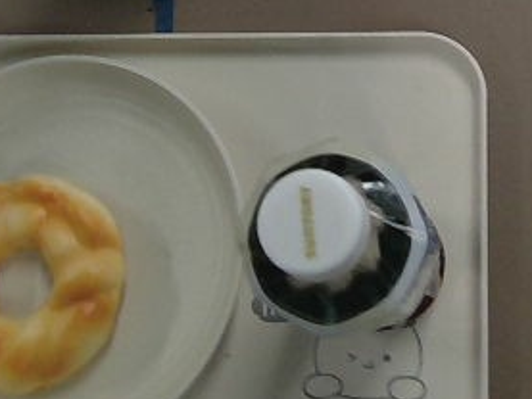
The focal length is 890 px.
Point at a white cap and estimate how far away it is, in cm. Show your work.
Pixel: (314, 227)
Edges: (266, 197), (361, 254)
Size in pixels = √((361 - 266)² + (254 - 197)²) = 111 px
Physical size ≈ 3.1 cm
Distance from the camera = focal length × physical size / size in pixels = 890 × 3.1 / 111 = 24.9 cm
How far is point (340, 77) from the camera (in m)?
0.475
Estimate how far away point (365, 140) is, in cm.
46.4
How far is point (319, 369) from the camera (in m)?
0.436
